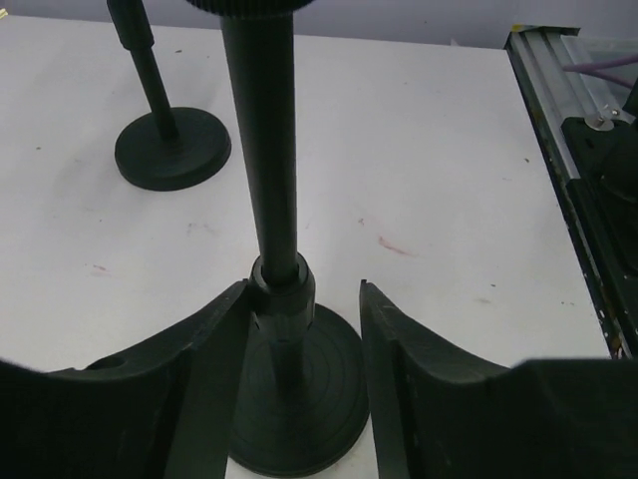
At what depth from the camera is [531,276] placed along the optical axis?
311 millimetres

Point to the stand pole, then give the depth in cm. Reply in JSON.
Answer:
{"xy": [261, 130], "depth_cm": 8.2}

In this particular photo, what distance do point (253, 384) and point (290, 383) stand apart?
2.6cm

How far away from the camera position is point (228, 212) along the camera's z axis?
344 millimetres

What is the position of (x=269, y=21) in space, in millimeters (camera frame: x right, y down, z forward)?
(-9, -37, 65)

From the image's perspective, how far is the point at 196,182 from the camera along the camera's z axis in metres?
0.36

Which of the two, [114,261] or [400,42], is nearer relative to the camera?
[114,261]

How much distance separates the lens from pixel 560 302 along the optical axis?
29.9 cm

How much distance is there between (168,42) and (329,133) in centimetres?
28.0

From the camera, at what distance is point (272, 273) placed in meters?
0.13

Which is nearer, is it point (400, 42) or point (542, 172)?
point (542, 172)

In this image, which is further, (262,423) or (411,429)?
(262,423)

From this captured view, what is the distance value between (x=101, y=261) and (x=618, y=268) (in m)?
0.42

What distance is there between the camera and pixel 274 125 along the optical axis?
0.08 meters

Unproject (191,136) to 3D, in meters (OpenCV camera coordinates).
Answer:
(-0.126, -0.105, 0.379)

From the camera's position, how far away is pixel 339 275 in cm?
30.8

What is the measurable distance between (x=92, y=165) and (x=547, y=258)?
424 millimetres

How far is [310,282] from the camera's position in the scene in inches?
5.67
